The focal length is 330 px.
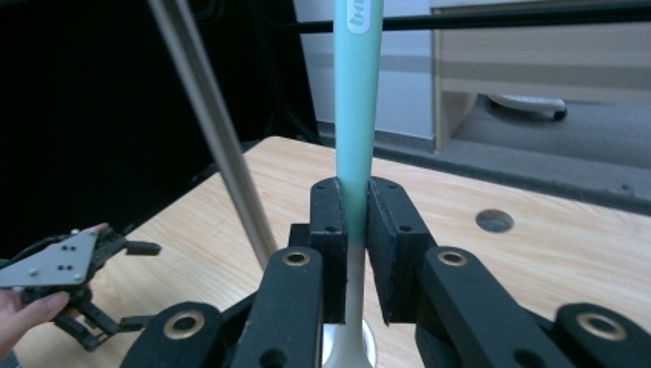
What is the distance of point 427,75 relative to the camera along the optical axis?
4.768 feet

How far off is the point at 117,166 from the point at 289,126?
0.811 m

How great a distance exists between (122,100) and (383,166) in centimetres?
101.7

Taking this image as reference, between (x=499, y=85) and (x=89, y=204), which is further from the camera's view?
(x=499, y=85)

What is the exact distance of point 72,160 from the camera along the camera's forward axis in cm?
108.7

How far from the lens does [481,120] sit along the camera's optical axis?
5.956ft

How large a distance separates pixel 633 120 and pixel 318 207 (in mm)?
2085

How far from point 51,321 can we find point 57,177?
93.1 cm

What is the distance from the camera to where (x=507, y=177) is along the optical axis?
1404 mm

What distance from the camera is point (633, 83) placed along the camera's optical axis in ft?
3.637

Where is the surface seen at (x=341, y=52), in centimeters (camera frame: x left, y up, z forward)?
(-0.4, 3.3, 8.3)

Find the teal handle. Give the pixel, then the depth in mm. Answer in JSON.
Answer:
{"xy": [356, 100], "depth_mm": 88}

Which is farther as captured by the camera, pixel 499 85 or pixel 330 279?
pixel 499 85

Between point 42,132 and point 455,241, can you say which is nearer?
point 455,241

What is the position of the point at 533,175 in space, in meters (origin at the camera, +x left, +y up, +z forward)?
(-0.870, 0.033, 1.383)

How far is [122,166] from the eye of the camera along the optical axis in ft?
4.003

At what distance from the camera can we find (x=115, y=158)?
119.7 centimetres

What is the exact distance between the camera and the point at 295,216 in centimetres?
56.6
